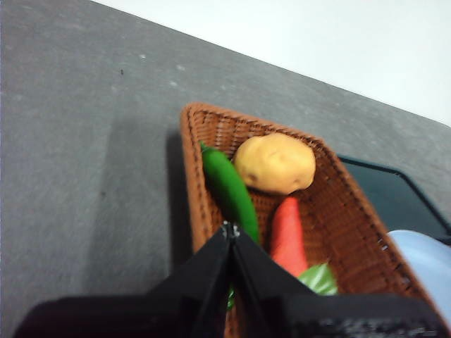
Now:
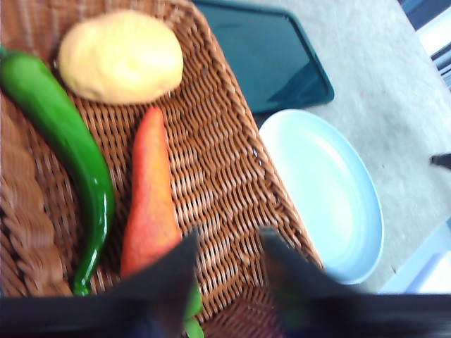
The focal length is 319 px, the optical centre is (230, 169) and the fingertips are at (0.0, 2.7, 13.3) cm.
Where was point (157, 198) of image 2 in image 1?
[292, 246]
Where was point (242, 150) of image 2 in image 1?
[366, 236]
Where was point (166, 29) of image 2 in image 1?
[305, 147]
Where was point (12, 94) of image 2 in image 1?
[206, 169]
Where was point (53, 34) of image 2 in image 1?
[230, 147]
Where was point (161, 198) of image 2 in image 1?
[294, 246]
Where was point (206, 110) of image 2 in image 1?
[331, 208]
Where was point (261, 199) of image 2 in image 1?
[389, 280]
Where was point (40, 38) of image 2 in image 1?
[223, 149]
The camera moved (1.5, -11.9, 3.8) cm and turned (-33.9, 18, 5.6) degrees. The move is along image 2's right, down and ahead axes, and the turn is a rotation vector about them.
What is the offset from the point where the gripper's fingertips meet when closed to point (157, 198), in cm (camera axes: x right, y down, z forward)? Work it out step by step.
Same point in image 1: (292, 246)
Lens distortion: small
Without the rotation = (292, 246) rotated by (33.9, -18, -5.6) degrees = (186, 48)
Shift in y = 48 − 198 = -150 px
Pixels from centre = 48 − 169 = -121 px
Depth = (focal length × move down − pixels from centre × move ahead) / shift = (319 × (-11.9) − (-121) × 3.8) / (-150) = (-3796.1 − (-459.8)) / (-150) = -3336.3 / (-150) = 22.2 cm
Right of the camera = (x − centre x) × depth / focal length = (157 − 230) × 22.2 / 319 = -5.1 cm
Down from the camera = (y − centre y) × depth / focal length = (198 − 169) × 22.2 / 319 = 2.0 cm
From the fingertips = (right, down, depth) − fingertips = (-5.1, 2.0, 22.2) − (0.0, 2.7, 13.3) = (-5.1, -0.7, 8.9) cm
If I closed now, would that point be between the fingertips? no
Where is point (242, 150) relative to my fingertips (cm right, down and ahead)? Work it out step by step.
Same point in image 1: (366, 236)
Lens distortion: small
Without the rotation = (366, 236) rotated by (33.9, -18, -5.6) degrees = (257, 32)
Shift in y = 32 − 150 = -118 px
Pixels from centre = 32 − 169 = -137 px
Depth = (focal length × move down − pixels from centre × move ahead) / shift = (319 × (-11.9) − (-137) × 3.8) / (-118) = (-3796.1 − (-520.6)) / (-118) = -3275.5 / (-118) = 27.8 cm
Right of the camera = (x − centre x) × depth / focal length = (242 − 230) × 27.8 / 319 = 1.0 cm
Down from the camera = (y − centre y) × depth / focal length = (150 − 169) × 27.8 / 319 = -1.7 cm
From the fingertips = (right, down, depth) − fingertips = (1.0, -1.7, 27.8) − (0.0, 2.7, 13.3) = (1.0, -4.4, 14.5) cm
If I closed now, would that point be between the fingertips? no
